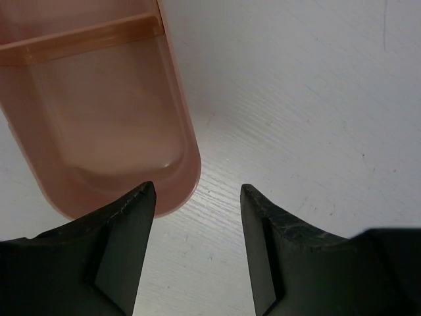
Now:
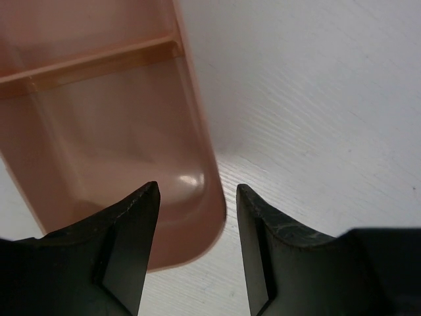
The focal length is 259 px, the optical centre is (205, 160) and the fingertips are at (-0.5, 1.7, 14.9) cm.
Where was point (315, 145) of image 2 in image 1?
[278, 115]
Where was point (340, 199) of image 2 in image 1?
[302, 165]
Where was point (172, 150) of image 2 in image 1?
[153, 121]
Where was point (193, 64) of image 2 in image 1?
[171, 43]
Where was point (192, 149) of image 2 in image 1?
[171, 120]
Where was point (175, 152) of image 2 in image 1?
[157, 122]
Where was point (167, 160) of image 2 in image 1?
[149, 130]
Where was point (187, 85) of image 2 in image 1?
[166, 62]
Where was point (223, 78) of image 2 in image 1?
[197, 54]
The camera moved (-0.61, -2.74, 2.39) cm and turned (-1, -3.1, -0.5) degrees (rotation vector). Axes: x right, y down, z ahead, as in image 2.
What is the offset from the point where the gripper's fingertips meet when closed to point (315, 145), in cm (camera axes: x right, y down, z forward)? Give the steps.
In image 1: (278, 115)
Lens distortion: small
Corrected for the turn = (278, 115) rotated by (1, 3.1, 0.5) degrees = (294, 110)
Parallax in y = 110 - 145 = -35 px
Pixels from centre = 110 - 160 = -50 px
Depth = (focal length * move down - pixels from centre * move ahead) / parallax = (259 * (-2.74) - (-50) * 2.39) / (-35) = (-709.66 - (-119.5)) / (-35) = -590.16 / (-35) = 16.9 cm
Right of the camera = (x - centre x) * depth / focal length = (315 - 205) * 16.9 / 259 = 7.2 cm
Down from the camera = (y - centre y) * depth / focal length = (145 - 160) * 16.9 / 259 = -1.0 cm
From the fingertips = (right, down, depth) - fingertips = (7.2, -1.0, 16.9) - (-0.5, 1.7, 14.9) = (7.7, -2.7, 2.0) cm
Between the fingers? no
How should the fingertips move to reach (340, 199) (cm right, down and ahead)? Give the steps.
In image 1: (302, 165)
Lens distortion: small
Corrected for the turn = (302, 165) rotated by (1, 3.1, 0.5) degrees = (318, 161)
Parallax in y = 161 - 199 = -38 px
Pixels from centre = 161 - 160 = 1 px
Depth = (focal length * move down - pixels from centre * move ahead) / parallax = (259 * (-2.74) - 1 * 2.39) / (-38) = (-709.66 - 2.39) / (-38) = -712.05 / (-38) = 18.7 cm
Right of the camera = (x - centre x) * depth / focal length = (340 - 205) * 18.7 / 259 = 9.7 cm
Down from the camera = (y - centre y) * depth / focal length = (199 - 160) * 18.7 / 259 = 2.8 cm
From the fingertips = (right, down, depth) - fingertips = (9.7, 2.8, 18.7) - (-0.5, 1.7, 14.9) = (10.2, 1.1, 3.8) cm
Between the fingers? no
